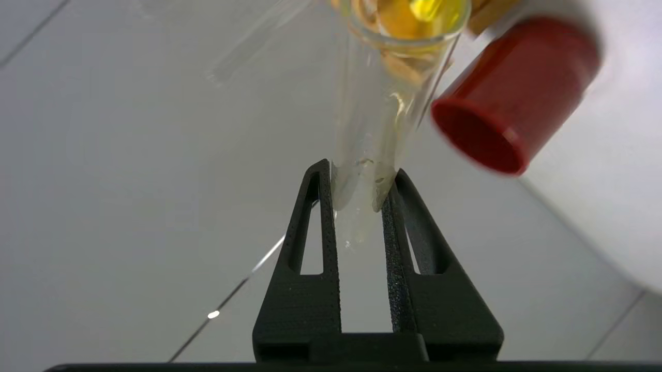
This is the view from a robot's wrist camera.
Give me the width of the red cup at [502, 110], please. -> 7.3 centimeters or so.
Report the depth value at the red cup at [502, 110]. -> 20.8 centimeters from the camera.
